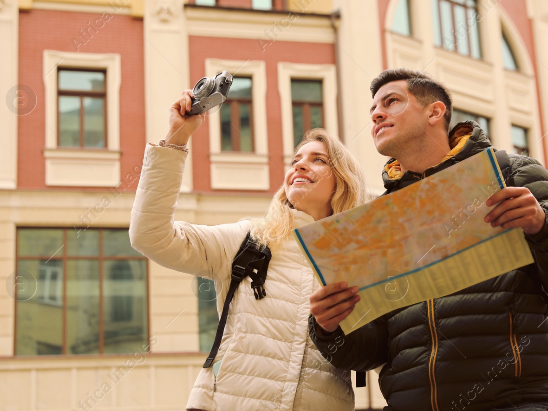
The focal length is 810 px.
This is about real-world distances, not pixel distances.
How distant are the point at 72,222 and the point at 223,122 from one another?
12.3 ft

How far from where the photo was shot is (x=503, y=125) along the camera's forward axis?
19647mm

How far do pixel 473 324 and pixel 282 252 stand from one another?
3.69ft

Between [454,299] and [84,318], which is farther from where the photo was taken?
[84,318]

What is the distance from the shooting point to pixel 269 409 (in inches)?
136

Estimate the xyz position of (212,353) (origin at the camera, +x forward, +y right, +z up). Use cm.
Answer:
(362, -27, -66)

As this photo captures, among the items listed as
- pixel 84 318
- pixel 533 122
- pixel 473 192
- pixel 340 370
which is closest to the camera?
pixel 473 192

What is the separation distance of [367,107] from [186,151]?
14.3 metres

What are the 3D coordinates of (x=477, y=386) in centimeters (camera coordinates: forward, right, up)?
(289, 73, -65)

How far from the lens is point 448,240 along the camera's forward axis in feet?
9.04

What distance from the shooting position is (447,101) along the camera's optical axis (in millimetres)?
3642

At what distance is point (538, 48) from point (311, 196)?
18763 mm

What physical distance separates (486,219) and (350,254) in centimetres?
48

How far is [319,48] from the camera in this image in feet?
58.7

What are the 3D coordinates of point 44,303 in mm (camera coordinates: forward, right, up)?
(15007, -4180, -1779)

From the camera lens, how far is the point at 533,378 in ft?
9.36

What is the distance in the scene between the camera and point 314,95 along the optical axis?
698 inches

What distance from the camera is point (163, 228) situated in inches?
138

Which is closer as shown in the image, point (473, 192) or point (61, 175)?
point (473, 192)

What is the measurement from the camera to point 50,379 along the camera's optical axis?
14.4 meters

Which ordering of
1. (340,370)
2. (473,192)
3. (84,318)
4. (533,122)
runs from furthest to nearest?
(533,122) → (84,318) → (340,370) → (473,192)

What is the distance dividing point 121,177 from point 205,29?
3742 millimetres
